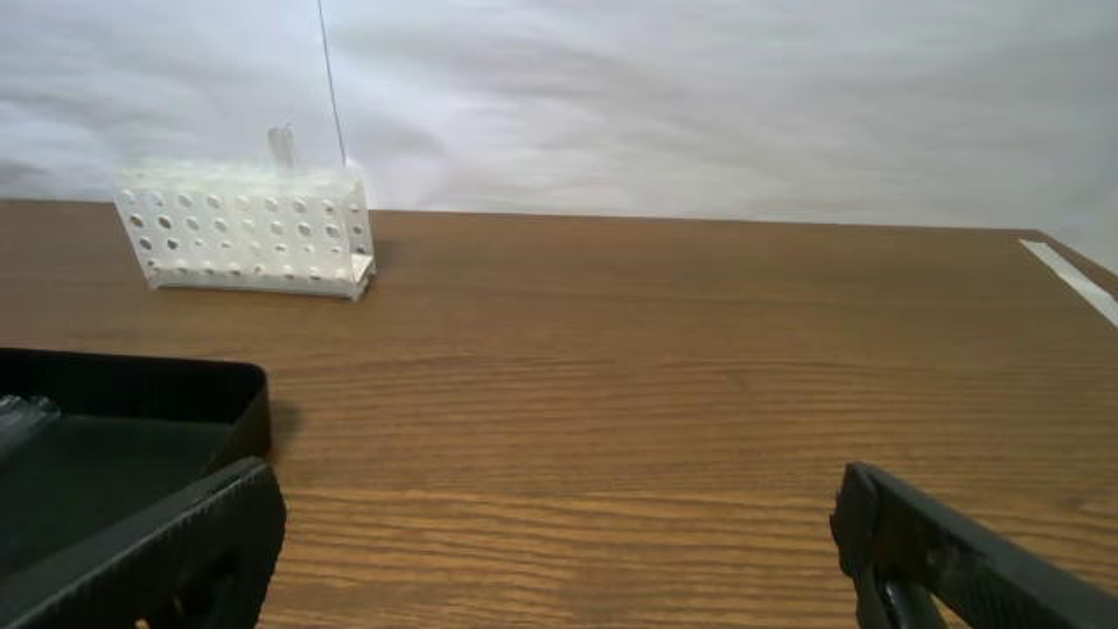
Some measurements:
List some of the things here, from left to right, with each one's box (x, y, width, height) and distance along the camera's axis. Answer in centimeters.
- black plastic bin: [0, 348, 271, 232], 33.1 cm
- white test tube rack: [115, 162, 261, 139], 44.1 cm

